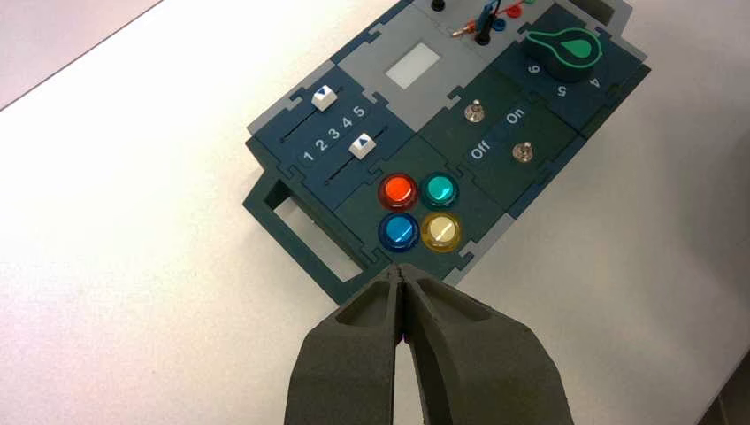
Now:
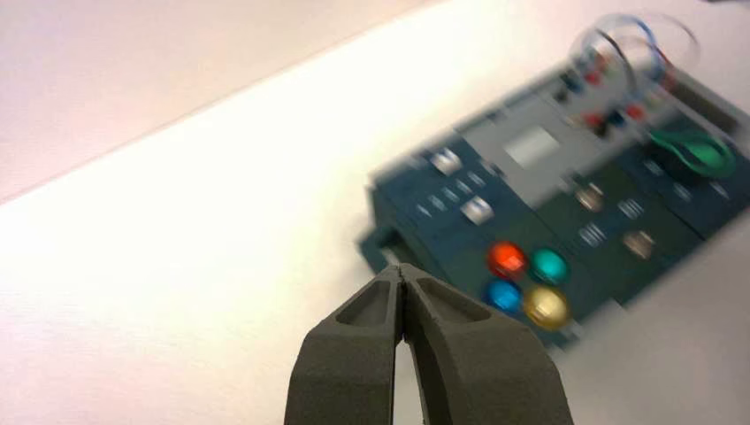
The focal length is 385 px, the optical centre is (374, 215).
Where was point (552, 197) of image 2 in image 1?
[437, 118]
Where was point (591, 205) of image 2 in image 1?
[477, 120]
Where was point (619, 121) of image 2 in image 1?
[499, 24]
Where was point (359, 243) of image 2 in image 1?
[246, 203]
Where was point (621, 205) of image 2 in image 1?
[506, 115]
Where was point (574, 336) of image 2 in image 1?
[470, 254]
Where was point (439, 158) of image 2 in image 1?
[315, 94]
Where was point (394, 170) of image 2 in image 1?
[269, 116]
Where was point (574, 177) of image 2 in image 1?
[457, 92]
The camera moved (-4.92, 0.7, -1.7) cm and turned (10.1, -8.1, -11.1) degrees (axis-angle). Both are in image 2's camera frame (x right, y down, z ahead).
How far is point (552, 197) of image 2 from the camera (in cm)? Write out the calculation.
Same point in image 1: (437, 118)
Lens distortion: small
With the camera's turn undone = (437, 118) rotated by (-10.1, 8.1, 11.1) degrees = (503, 205)
Parallax in x = 503 - 552 = -49 px
Pixels from centre = 503 - 374 = 129 px
Depth = (focal length × move right - pixels from centre × move ahead) / parallax = (385 × (-4.92) - 129 × (-1.7)) / (-49) = (-1894.2 - (-219.3)) / (-49) = -1674.9 / (-49) = 34.2 cm
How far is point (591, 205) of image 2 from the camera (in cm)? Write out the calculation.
Same point in image 1: (477, 120)
Lens distortion: small
With the camera's turn undone = (477, 120) rotated by (-10.1, 8.1, 11.1) degrees = (545, 214)
Parallax in x = 545 - 591 = -46 px
Pixels from centre = 545 - 374 = 171 px
Depth = (focal length × move right - pixels from centre × move ahead) / parallax = (385 × (-4.92) - 171 × (-1.7)) / (-46) = (-1894.2 - (-290.7)) / (-46) = -1603.5 / (-46) = 34.9 cm
